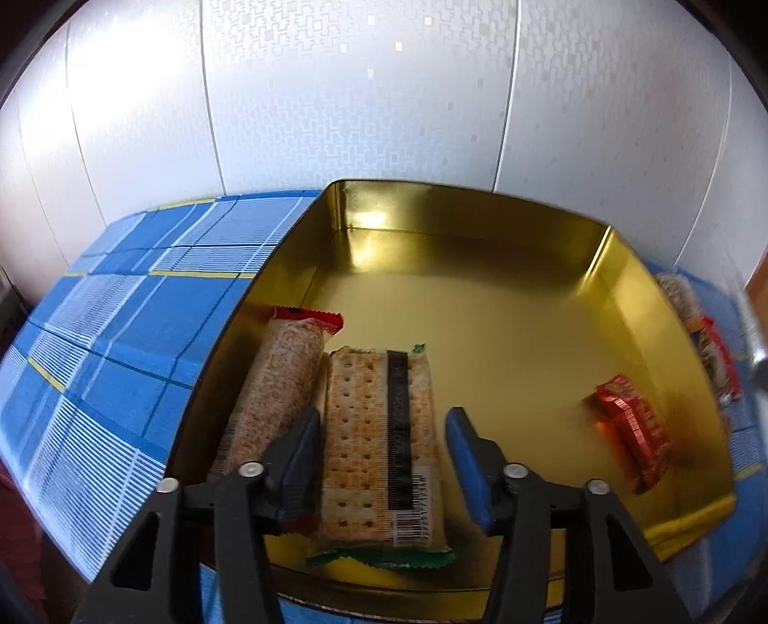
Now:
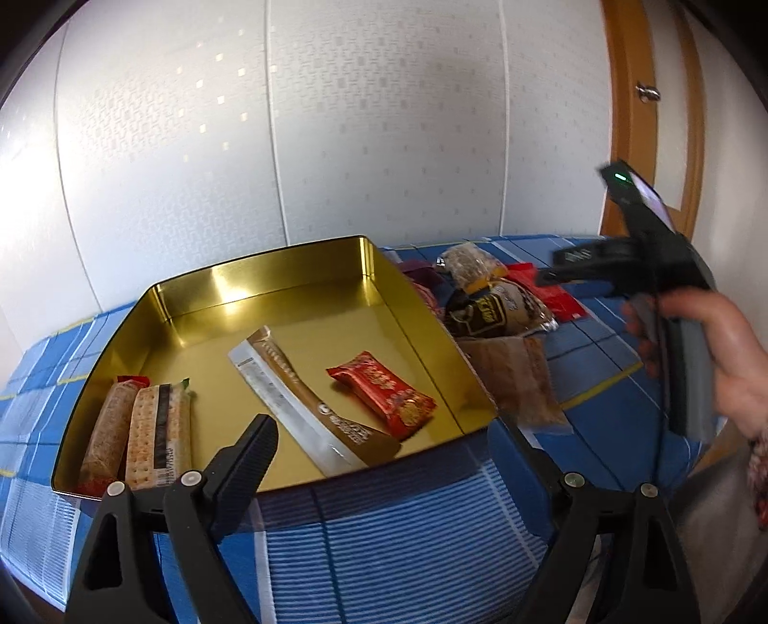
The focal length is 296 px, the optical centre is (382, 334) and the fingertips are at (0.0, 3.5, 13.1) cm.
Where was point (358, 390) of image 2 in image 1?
[624, 427]
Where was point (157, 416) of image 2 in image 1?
[388, 410]
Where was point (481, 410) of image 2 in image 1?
[720, 496]
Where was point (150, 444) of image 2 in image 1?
[377, 462]
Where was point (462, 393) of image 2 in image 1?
[685, 460]
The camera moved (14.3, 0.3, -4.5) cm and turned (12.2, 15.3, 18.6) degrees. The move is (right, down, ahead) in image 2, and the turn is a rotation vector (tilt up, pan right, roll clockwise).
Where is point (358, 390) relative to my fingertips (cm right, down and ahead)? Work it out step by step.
Same point in image 1: (624, 427)
Lens distortion: too large to triangulate
Depth ≈ 20.0 cm
Right of the camera = (x − centre x) × depth ÷ focal length = (358 − 382) × 20.0 ÷ 296 = -1.6 cm
Down from the camera = (y − centre y) × depth ÷ focal length = (390 − 334) × 20.0 ÷ 296 = 3.8 cm
Offset = (right, down, depth) − fingertips = (-1.6, 3.8, 20.0) − (0.0, 3.5, 13.1) = (-1.6, 0.3, 6.9) cm
Would the fingertips close on that exact spot? no
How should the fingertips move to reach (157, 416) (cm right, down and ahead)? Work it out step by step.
Same point in image 1: (388, 410)
Lens distortion: too large to triangulate
Depth ≈ 15.5 cm
Right of the camera ≈ -15.6 cm
Down from the camera ≈ 5.7 cm
Offset = (right, down, depth) − fingertips = (-15.6, 5.7, 15.5) − (0.0, 3.5, 13.1) = (-15.6, 2.2, 2.4) cm
Would the fingertips close on that exact spot? no
